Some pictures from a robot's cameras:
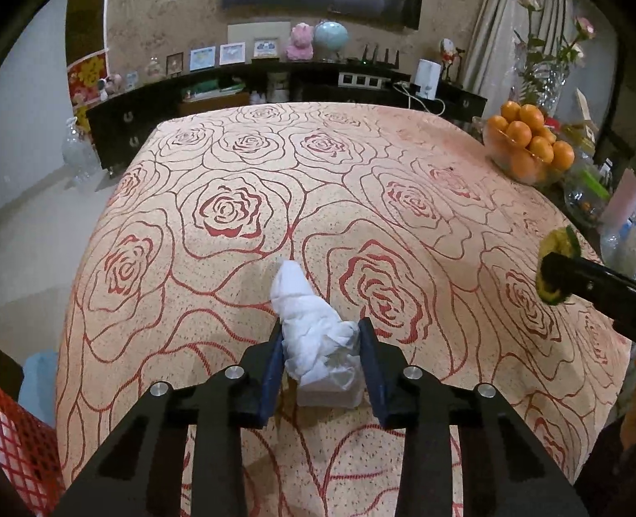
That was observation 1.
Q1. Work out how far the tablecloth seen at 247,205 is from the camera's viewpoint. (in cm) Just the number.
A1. 20.7

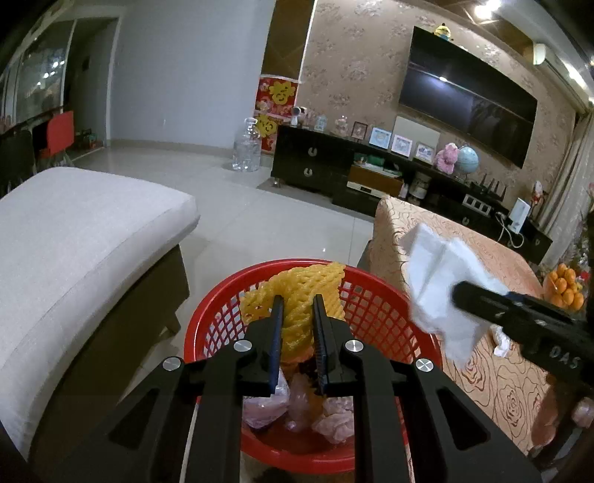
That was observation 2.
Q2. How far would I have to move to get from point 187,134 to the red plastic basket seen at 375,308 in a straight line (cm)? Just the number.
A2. 241.8

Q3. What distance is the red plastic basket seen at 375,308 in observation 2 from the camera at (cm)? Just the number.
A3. 23.8

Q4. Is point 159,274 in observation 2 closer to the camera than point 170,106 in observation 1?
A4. Yes.

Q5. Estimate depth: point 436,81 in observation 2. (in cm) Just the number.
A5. 107.7

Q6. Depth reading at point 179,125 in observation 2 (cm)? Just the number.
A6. 189.8

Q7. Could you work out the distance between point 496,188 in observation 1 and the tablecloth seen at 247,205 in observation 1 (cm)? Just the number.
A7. 33.2

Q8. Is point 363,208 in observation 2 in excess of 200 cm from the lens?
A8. No.

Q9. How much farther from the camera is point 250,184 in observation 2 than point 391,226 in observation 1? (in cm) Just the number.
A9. 134.5

